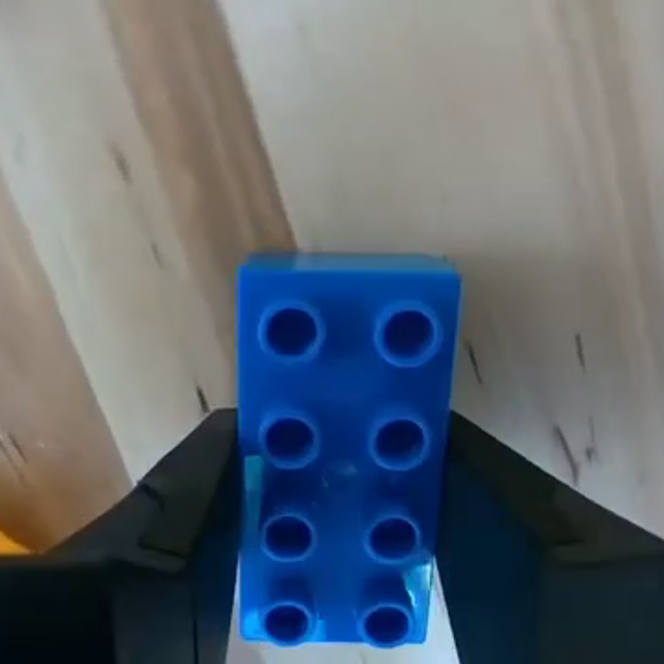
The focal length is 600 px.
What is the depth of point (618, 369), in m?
0.100
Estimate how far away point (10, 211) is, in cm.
9.5
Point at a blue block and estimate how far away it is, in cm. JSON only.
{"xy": [345, 316], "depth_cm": 8.0}
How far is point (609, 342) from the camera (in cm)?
9.9
